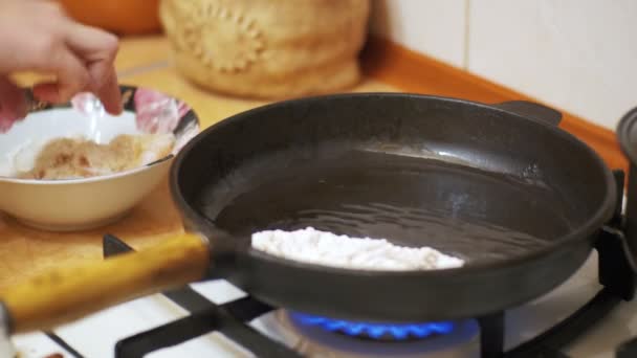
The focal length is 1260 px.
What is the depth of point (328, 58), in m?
1.092
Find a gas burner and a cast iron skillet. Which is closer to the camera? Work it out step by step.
Gas burner: pixel (375, 329), depth ≈ 70.7 cm
Cast iron skillet: pixel (397, 200), depth ≈ 82.8 cm
Depths: 70.7 < 82.8
Closer: gas burner
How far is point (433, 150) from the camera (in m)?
0.879
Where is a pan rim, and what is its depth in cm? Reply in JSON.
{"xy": [456, 271], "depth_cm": 64.7}
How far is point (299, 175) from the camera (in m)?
0.857
